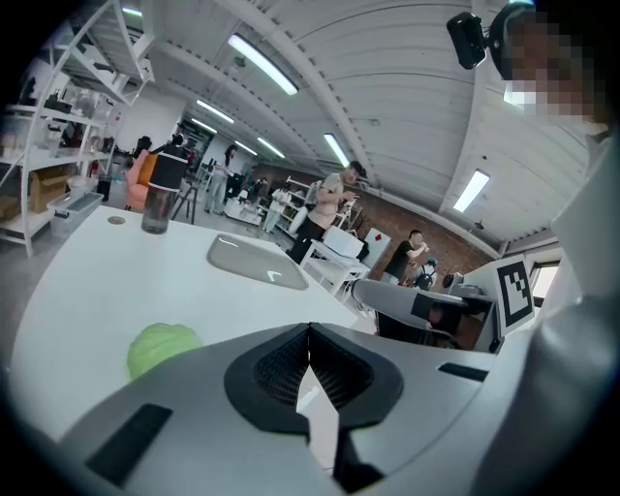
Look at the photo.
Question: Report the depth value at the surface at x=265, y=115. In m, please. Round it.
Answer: 2.8 metres

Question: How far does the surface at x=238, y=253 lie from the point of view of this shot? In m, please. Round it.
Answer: 0.5 metres

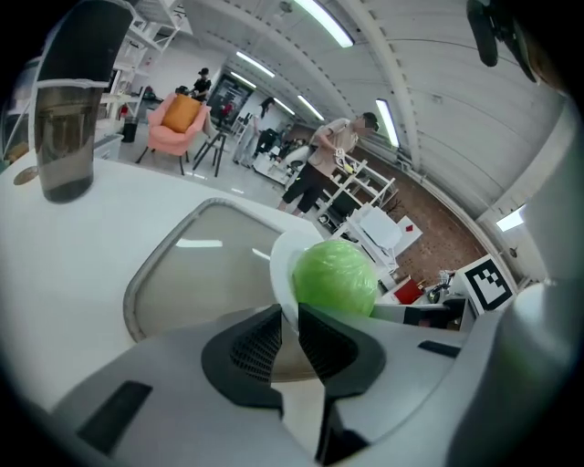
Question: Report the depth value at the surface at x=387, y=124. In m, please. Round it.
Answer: 1.8 metres

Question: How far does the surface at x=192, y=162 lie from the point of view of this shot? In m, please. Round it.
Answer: 1.7 metres

